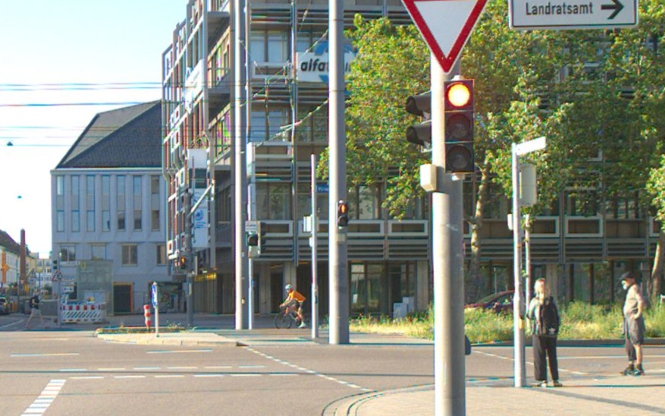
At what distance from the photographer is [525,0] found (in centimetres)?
1147

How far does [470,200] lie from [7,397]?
199 ft

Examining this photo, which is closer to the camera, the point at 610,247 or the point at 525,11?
the point at 525,11

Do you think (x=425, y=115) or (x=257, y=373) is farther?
(x=425, y=115)

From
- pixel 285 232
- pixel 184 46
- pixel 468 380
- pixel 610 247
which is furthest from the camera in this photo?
pixel 184 46

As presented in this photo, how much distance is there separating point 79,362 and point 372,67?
38.8 meters

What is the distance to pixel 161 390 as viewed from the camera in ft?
58.6

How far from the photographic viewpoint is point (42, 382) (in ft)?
62.8

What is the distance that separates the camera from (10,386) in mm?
18364

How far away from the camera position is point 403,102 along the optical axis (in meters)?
60.0

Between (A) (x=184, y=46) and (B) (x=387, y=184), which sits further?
(A) (x=184, y=46)

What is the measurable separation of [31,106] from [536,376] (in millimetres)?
21757

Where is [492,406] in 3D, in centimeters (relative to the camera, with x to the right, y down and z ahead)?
(196, 233, 1524)

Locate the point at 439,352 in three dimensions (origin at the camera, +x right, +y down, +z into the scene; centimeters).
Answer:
(229, 298, 2676)

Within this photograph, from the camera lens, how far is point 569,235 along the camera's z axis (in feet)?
231

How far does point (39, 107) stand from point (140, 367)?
1604 centimetres

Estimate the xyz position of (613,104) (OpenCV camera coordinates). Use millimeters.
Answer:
(13624, -4767, 62377)

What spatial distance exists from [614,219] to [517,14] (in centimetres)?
6200

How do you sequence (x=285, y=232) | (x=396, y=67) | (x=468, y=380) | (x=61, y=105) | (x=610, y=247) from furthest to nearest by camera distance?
(x=610, y=247), (x=285, y=232), (x=396, y=67), (x=61, y=105), (x=468, y=380)

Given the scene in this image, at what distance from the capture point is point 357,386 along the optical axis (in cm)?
1902

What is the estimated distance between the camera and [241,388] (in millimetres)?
18485

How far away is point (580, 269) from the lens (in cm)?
7456

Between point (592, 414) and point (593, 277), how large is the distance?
6157 cm
